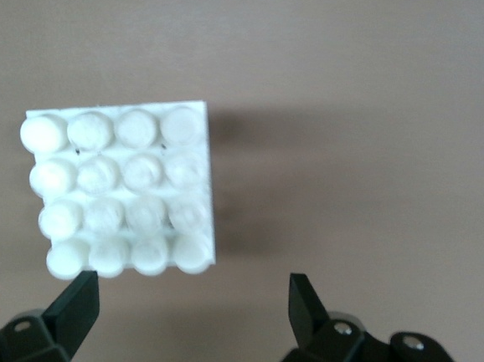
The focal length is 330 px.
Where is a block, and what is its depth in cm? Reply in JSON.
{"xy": [120, 174], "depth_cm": 23.7}
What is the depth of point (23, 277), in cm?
26.6
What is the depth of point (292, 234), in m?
0.258
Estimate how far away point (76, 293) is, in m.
0.127
